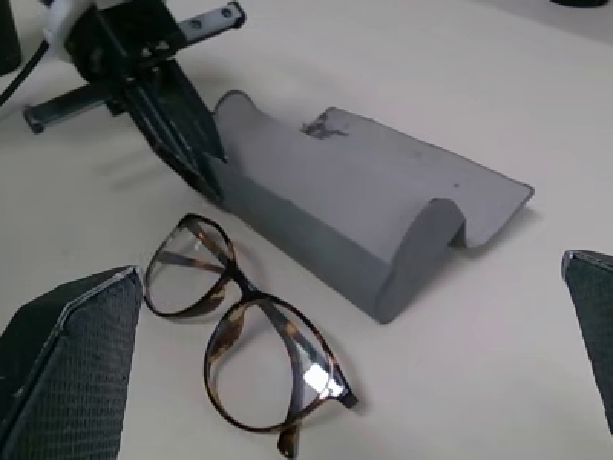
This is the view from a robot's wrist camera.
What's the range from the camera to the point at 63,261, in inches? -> Maybe 11 inches.
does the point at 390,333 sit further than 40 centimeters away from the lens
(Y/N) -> N
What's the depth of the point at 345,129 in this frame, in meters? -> I'd say 0.37 meters.
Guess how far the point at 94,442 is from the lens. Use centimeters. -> Maybe 8 centimeters.
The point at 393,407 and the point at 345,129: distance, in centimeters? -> The distance is about 20 centimeters.
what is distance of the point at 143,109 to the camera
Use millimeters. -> Looks like 307 millimeters.
